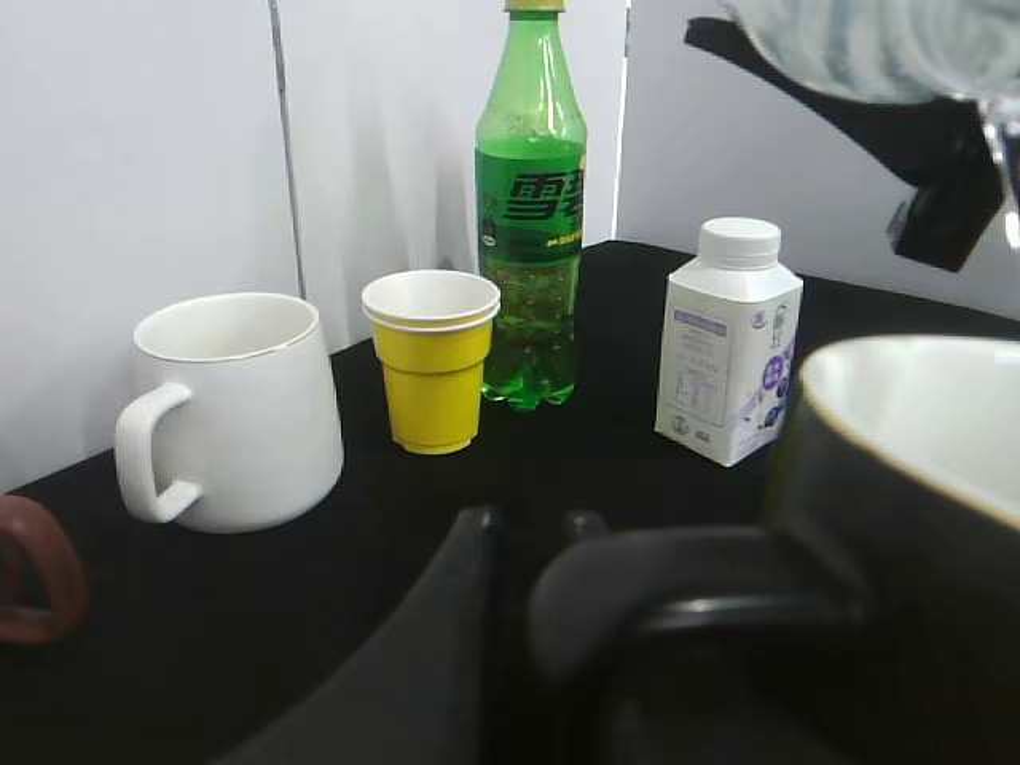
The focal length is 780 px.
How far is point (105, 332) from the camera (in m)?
0.409
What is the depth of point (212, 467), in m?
0.341
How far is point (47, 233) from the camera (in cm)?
37.4
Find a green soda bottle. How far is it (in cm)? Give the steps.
Position in the image: (531, 223)
Endpoints: (477, 205), (582, 205)
Apparent span = 582 - 477 = 105 px
Actual span ≈ 5.9 cm
Distance from the camera = focal length · actual span / apparent span = 780 · 5.9 / 105 = 43.8 cm
